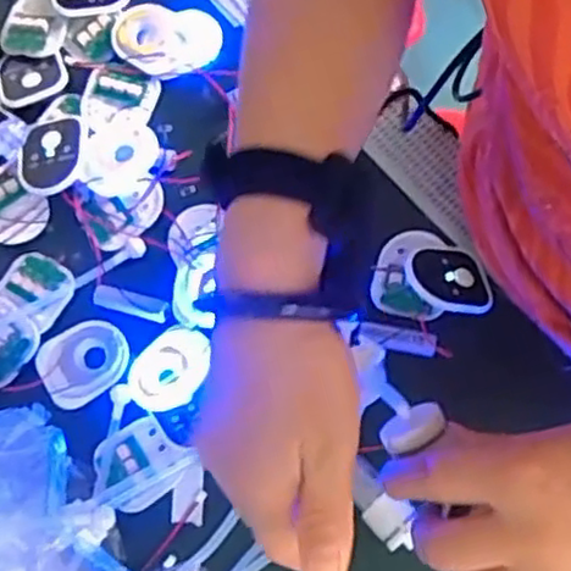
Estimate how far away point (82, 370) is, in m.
0.53
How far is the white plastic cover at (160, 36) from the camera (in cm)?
58.6
